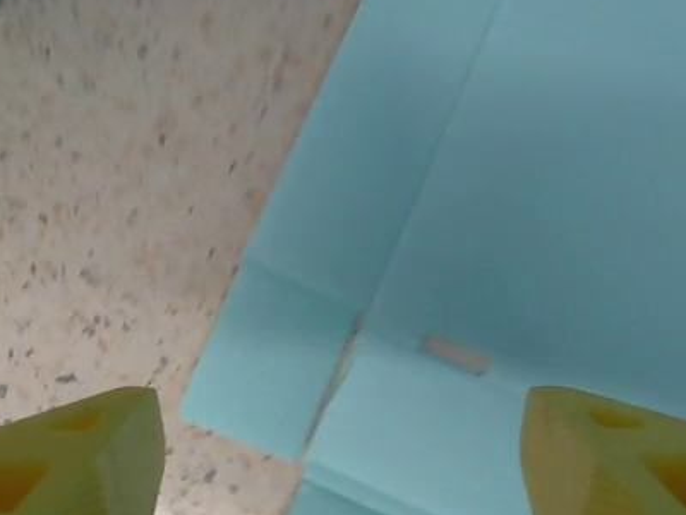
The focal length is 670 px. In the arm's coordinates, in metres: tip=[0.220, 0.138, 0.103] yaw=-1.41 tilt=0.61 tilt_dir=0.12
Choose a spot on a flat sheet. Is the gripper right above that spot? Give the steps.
Flat sheet: pixel (604, 131)
Where the gripper would land: (331, 346)
Gap right in the picture ≈ 0.082 m
Gap up in the picture ≈ 0.061 m
Picture right, in the arm's axes = (cos(yaw), sin(yaw)) = (cos(-1.41), sin(-1.41)) = (0.160, -0.987)
Picture up, in the arm's axes = (-sin(yaw), cos(yaw)) = (0.987, 0.160)
Move = gap right × picture right + gap up × picture up = 0.082 × (0.160, -0.987) + 0.061 × (0.987, 0.160) = (0.073, -0.071) m
Target = tip + move = (0.220, 0.138) + (0.073, -0.071) = (0.293, 0.067) m
Distance to move = √(0.073² + (-0.071)²) = 0.102 m
Lined up (within 0.02 m)? 0.102 ≥ 0.02, so no
